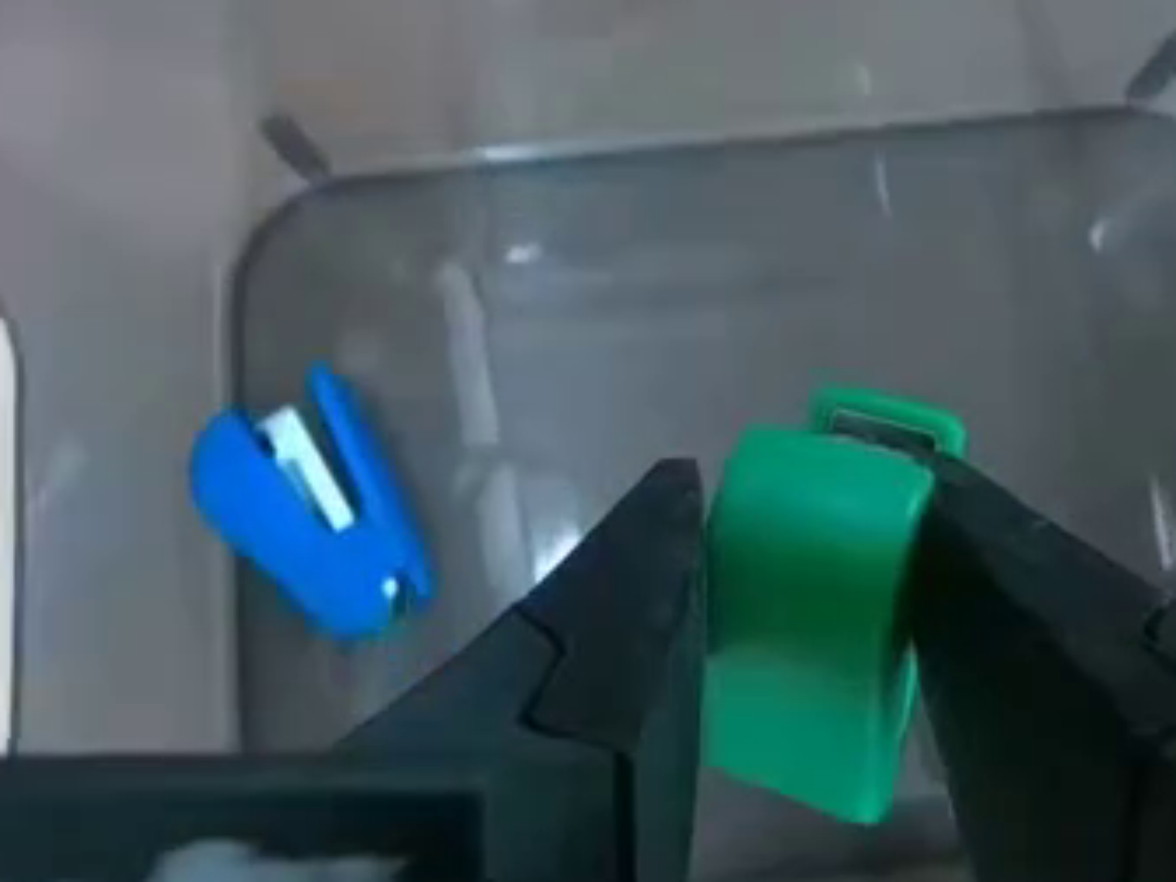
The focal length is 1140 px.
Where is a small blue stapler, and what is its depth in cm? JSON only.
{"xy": [299, 505], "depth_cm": 16.4}
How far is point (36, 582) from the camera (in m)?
0.134
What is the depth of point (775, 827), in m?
0.173
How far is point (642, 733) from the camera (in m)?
0.062
